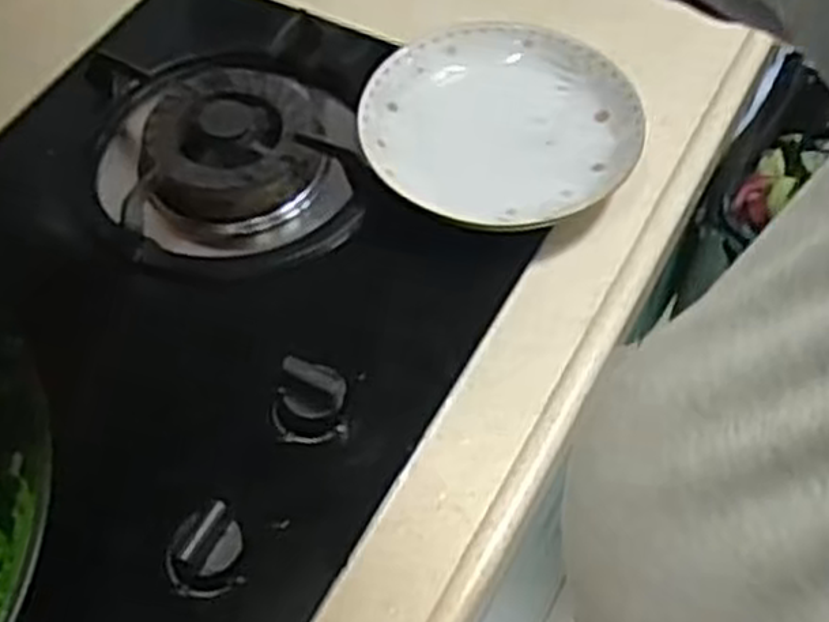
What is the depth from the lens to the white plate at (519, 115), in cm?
77.9
